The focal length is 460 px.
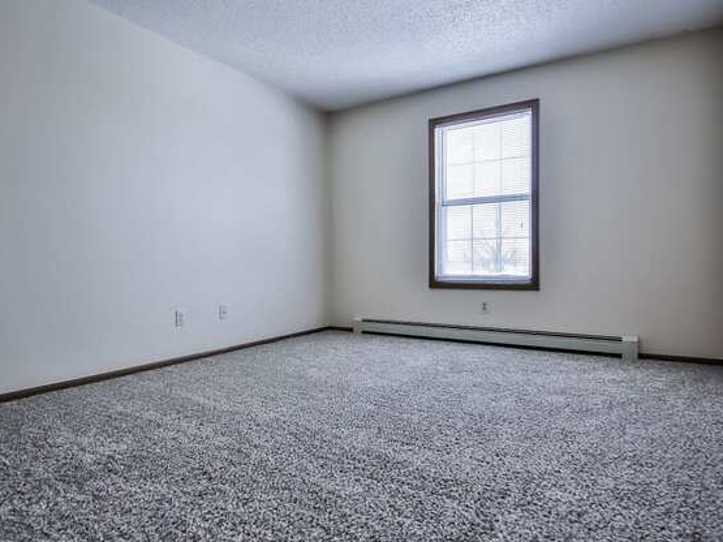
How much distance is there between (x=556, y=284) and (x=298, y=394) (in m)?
2.59

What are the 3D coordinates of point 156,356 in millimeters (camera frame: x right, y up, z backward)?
(-1551, -647, -3484)

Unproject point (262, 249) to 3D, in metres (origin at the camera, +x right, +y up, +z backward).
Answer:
(-0.96, 0.21, -4.46)

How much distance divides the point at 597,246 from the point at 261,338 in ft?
10.2

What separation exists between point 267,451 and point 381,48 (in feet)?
10.6

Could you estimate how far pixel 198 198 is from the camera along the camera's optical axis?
383cm

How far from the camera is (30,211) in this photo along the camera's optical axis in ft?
8.92

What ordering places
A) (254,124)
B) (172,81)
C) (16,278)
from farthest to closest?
(254,124) > (172,81) > (16,278)

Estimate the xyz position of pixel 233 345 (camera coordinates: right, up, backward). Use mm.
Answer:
(-1146, -672, -4130)

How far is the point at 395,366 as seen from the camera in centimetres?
342

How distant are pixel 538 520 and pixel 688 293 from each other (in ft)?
10.1

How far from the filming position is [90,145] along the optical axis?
10.0 feet

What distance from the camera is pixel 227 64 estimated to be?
13.3 feet

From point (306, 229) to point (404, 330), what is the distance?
151 centimetres

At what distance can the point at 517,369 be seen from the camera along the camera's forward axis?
10.9ft

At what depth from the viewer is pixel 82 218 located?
299 centimetres

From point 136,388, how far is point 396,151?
3.39 m

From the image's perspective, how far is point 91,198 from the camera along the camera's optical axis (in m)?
3.05

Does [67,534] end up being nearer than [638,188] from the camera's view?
Yes

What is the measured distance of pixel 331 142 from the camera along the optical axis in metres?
5.39

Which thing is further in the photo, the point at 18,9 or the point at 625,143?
the point at 625,143

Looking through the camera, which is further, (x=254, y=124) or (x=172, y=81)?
(x=254, y=124)

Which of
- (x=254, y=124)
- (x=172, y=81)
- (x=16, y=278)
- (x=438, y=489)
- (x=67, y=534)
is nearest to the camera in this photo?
(x=67, y=534)
